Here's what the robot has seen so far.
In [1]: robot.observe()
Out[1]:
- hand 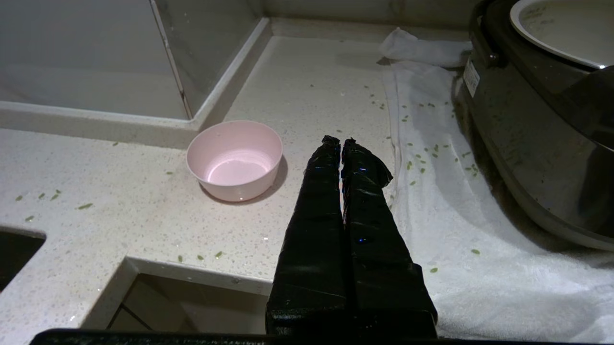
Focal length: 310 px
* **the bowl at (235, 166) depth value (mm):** 431
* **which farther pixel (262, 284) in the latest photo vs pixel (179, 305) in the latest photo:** pixel (179, 305) in the latest photo
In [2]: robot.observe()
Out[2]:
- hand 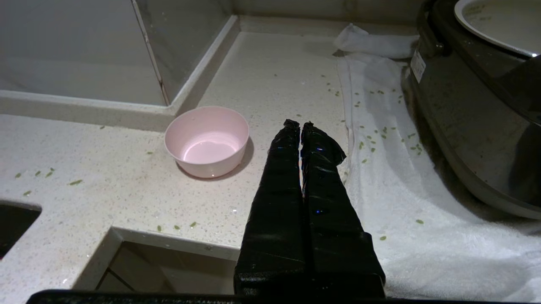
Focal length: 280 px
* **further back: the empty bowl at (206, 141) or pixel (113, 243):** empty bowl at (206, 141)
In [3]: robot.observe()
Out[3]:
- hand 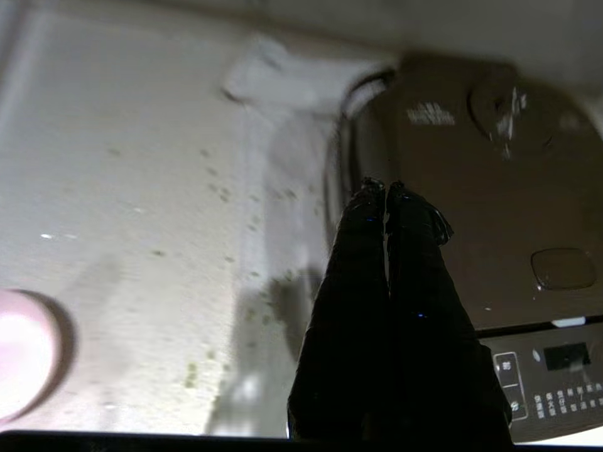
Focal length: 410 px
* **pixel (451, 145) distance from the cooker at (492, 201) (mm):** 61
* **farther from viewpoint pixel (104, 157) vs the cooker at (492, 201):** pixel (104, 157)
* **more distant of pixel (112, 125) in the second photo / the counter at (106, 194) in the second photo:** pixel (112, 125) in the second photo
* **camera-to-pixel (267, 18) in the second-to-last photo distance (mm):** 711
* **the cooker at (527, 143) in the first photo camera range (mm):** 320
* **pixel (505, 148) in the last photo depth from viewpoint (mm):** 368
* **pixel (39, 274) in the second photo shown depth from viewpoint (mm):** 305
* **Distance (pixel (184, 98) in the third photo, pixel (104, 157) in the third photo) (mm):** 138
